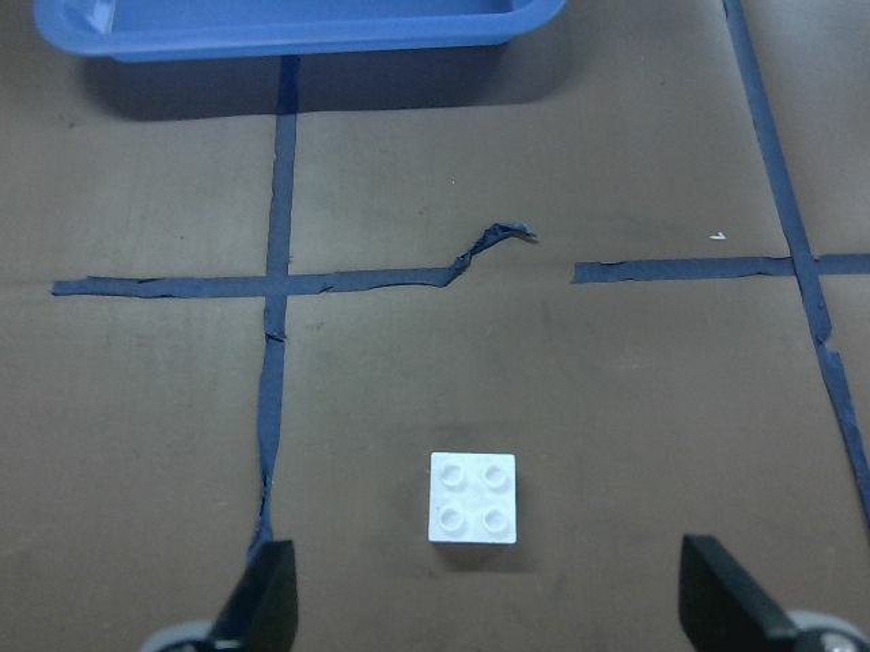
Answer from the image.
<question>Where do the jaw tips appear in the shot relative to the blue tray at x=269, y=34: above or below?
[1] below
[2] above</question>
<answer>[1] below</answer>
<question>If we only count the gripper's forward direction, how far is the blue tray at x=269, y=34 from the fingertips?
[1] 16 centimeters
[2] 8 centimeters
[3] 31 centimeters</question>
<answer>[1] 16 centimeters</answer>
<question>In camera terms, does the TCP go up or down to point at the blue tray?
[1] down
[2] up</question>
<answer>[2] up</answer>
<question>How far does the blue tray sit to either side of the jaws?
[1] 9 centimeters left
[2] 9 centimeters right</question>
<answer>[1] 9 centimeters left</answer>
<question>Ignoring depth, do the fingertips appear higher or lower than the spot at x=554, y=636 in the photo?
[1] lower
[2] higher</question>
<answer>[2] higher</answer>
